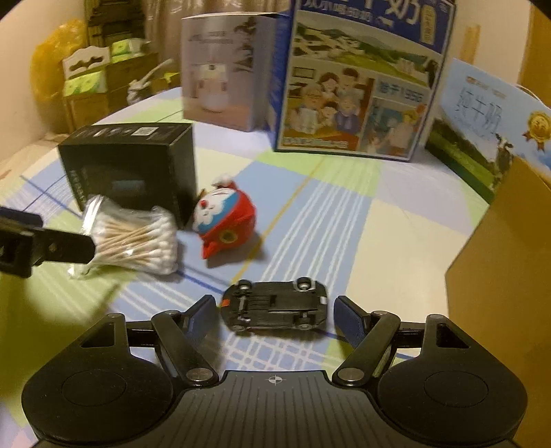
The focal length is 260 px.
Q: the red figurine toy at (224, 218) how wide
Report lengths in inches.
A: Approximately 1.7 in
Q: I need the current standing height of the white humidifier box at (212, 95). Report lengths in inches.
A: Approximately 3.7 in
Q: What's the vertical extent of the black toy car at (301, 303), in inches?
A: Approximately 1.5 in
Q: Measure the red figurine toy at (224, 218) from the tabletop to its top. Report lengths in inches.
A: Approximately 1.8 in
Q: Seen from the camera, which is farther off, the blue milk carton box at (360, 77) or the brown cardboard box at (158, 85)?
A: The brown cardboard box
